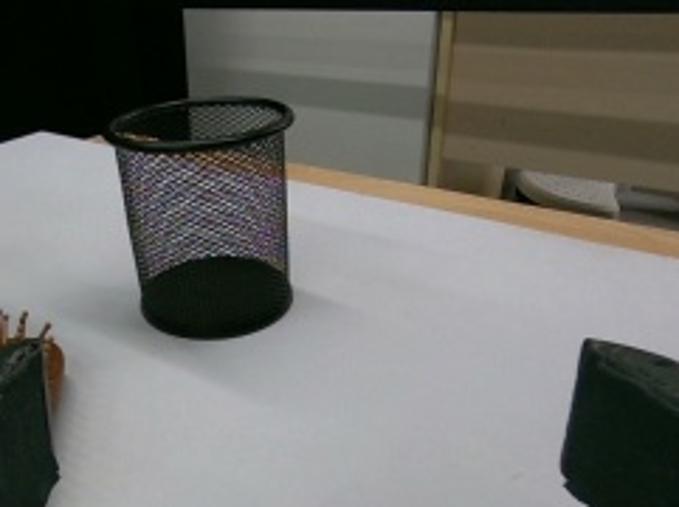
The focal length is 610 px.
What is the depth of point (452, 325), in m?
0.306
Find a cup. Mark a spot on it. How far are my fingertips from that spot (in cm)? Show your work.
Where the fingertips would meet: at (300, 364), depth: about 11.2 cm
Cup: at (201, 147), depth: about 25.6 cm
Forward = object depth - fingertip depth = 25.6 - 11.2 = 14.4 cm
Right of the fingertips: about -3.0 cm
Down from the fingertips: about -8.2 cm
Straight-line distance = sqrt(forward^2 + right^2 + down^2) = sqrt(14.4^2 + (-3.0)^2 + (-8.2)^2) = 16.8 cm
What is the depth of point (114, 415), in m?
0.260
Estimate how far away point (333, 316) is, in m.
0.319
